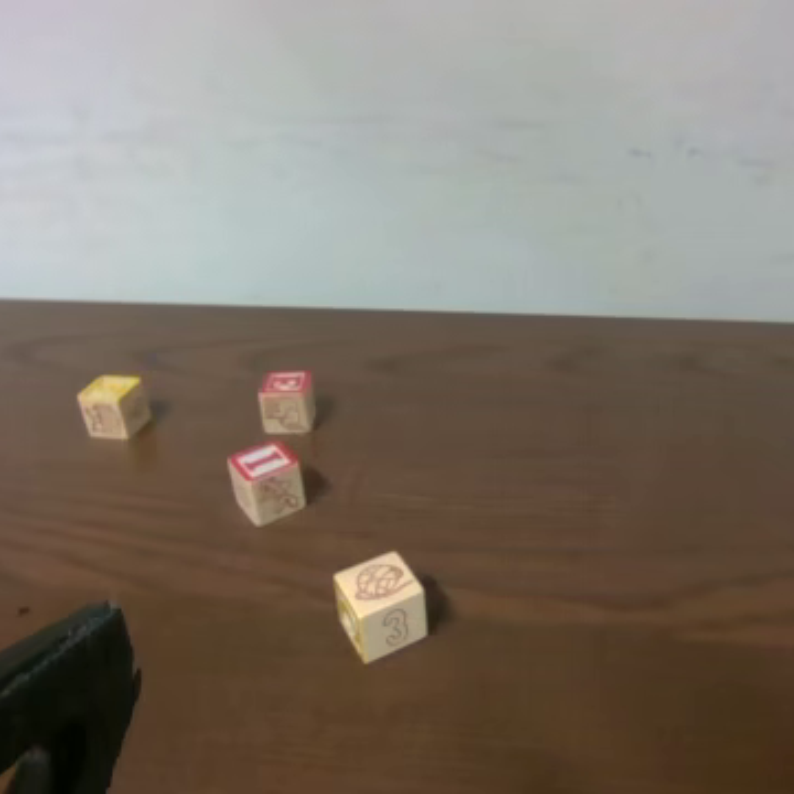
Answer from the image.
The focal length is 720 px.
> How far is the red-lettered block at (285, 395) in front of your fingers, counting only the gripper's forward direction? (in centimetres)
33.8 cm
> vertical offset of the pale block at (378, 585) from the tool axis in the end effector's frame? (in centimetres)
down by 12.9 cm
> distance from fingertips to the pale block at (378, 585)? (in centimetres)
21.8 cm
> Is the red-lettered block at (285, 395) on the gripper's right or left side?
left
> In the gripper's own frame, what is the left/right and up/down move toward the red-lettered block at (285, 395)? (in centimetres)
left by 11.7 cm, down by 11.7 cm
